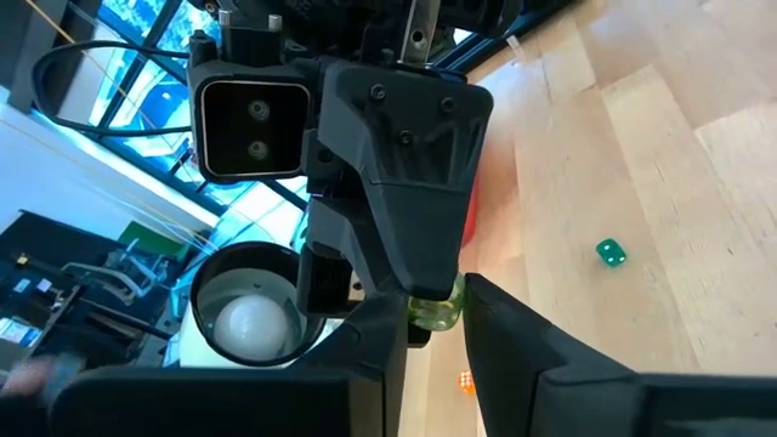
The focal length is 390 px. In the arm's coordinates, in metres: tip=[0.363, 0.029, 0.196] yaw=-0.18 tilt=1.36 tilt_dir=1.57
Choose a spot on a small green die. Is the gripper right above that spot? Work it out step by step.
Small green die: at (611, 250)
Where the gripper would land: (428, 290)
Error right in the picture ≈ 0.049 m
Error up in the picture ≈ 0.138 m
Picture right, in the arm's axes = (cos(yaw), sin(yaw)) = (cos(-0.18), sin(-0.18)) = (0.984, -0.179)
Picture up, in the arm's axes = (-sin(yaw), cos(yaw)) = (0.179, 0.984)
Move = error right × picture right + error up × picture up = 0.049 × (0.984, -0.179) + 0.138 × (0.179, 0.984) = (0.073, 0.127) m
Target = tip + move = (0.363, 0.029) + (0.073, 0.127) = (0.436, 0.156) m
Distance to move = √(0.073² + 0.127²) = 0.146 m
Lined up (within 0.02 m)? 0.146 ≥ 0.02, so no
